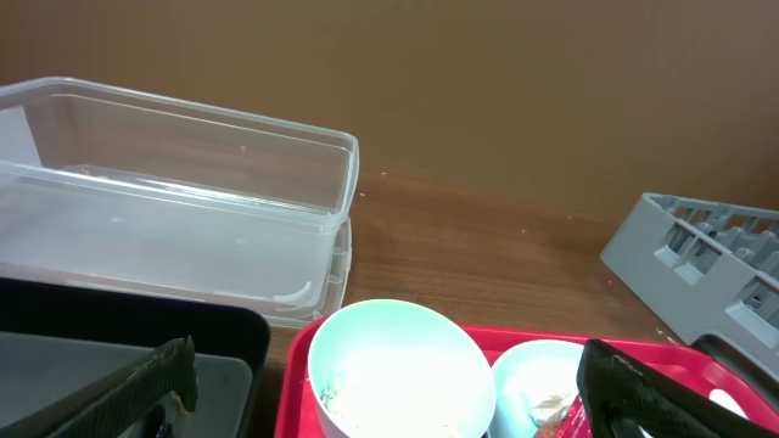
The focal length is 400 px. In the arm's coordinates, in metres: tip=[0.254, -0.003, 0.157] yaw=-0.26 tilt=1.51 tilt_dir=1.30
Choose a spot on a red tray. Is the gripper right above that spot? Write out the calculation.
Red tray: pixel (677, 360)
Spot straight below the gripper: below the image
Offset right in the image ~ 0.319 m
Offset up in the image ~ 0.196 m
Image right, in the arm's axes = (cos(yaw), sin(yaw)) = (cos(-0.26), sin(-0.26)) = (0.966, -0.257)
Image up, in the arm's axes = (-sin(yaw), cos(yaw)) = (0.257, 0.966)
Move = offset right * image right + offset up * image up = 0.319 * (0.966, -0.257) + 0.196 * (0.257, 0.966) = (0.359, 0.107) m
Goal = tip + move = (0.254, -0.003) + (0.359, 0.107) = (0.613, 0.104) m
Distance to move = sqrt(0.359**2 + 0.107**2) = 0.375 m
Lined up (within 0.02 m)? 0.375 >= 0.02, so no
